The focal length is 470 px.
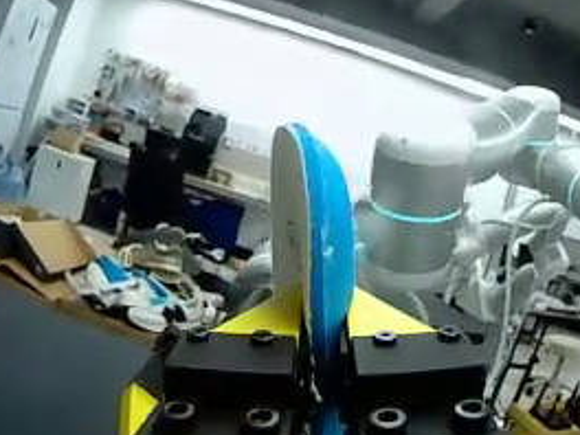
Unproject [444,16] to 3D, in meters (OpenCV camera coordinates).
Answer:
(1.623, -2.068, 4.330)

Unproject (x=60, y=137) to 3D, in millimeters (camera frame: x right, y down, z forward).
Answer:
(-2185, -661, 3982)

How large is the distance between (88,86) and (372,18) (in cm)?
318.6

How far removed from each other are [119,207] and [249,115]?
5.456ft

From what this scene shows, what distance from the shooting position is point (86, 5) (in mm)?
4289

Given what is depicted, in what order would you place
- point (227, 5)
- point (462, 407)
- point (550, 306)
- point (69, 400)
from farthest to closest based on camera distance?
1. point (227, 5)
2. point (550, 306)
3. point (69, 400)
4. point (462, 407)

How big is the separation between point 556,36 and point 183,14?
422.7 centimetres

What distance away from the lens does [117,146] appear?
446.4 centimetres

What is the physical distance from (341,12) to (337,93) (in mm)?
881

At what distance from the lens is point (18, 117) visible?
402.0 centimetres

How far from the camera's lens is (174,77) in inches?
187.09

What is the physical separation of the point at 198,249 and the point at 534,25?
4.441m

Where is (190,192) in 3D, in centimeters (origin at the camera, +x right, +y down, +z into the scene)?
(-96.3, -22.4, 441.7)

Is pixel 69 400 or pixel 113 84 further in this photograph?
pixel 113 84

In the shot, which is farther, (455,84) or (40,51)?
(455,84)

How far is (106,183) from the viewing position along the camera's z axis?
4501mm

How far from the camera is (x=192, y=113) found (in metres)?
4.514

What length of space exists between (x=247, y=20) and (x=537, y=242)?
161.73 inches

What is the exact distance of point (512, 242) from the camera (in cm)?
132.9

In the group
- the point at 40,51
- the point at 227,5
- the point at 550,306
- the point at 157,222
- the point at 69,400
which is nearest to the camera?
the point at 69,400

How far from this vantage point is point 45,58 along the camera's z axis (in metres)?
4.057

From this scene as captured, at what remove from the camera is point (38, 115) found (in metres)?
4.196
